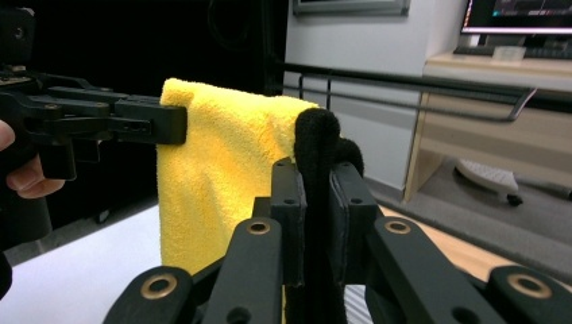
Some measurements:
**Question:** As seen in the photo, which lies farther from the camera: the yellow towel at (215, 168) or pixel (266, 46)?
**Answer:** pixel (266, 46)

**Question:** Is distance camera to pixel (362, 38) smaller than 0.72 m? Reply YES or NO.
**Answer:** NO.

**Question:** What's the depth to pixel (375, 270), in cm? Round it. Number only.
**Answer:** 7

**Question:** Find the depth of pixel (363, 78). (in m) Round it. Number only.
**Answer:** 1.09

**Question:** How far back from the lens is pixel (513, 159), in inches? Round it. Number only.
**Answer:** 48

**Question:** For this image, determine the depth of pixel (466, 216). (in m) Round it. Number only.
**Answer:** 1.48

